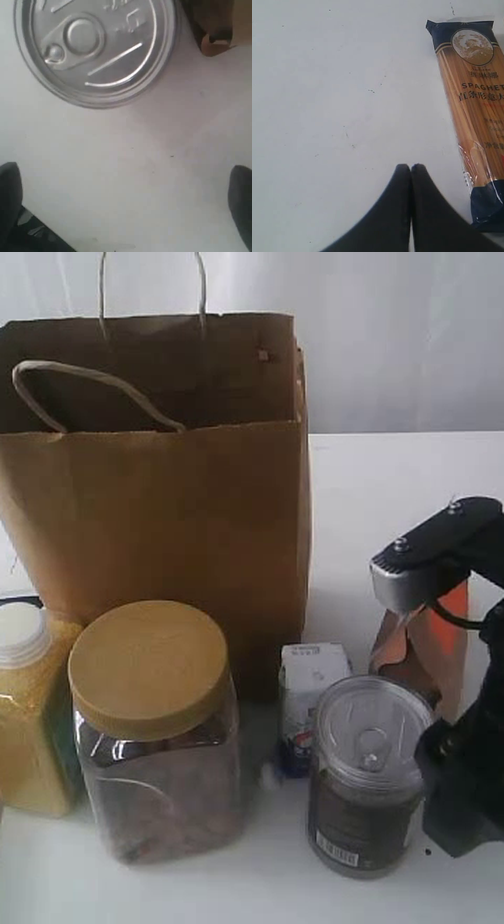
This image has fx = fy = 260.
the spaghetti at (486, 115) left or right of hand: right
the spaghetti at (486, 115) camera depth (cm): 22.3
